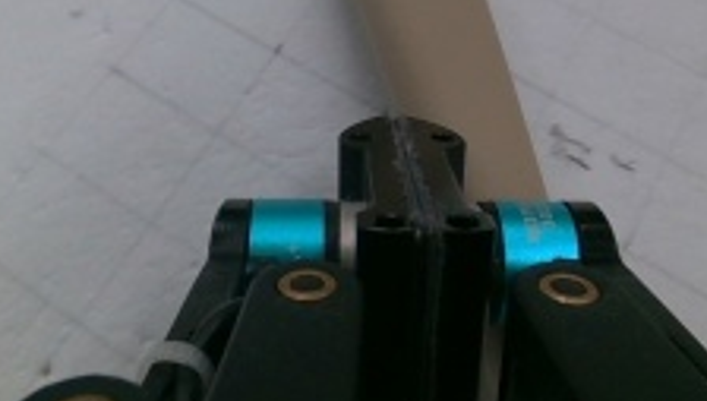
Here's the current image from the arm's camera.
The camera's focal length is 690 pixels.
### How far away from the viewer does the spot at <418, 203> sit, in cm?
7.9 cm.

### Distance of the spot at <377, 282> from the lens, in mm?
75 mm.

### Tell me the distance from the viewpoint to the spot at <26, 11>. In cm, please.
12.8 cm.

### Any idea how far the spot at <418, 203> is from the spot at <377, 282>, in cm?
1.1 cm.

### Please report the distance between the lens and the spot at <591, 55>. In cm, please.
13.1 cm.

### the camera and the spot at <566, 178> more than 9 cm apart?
Yes.

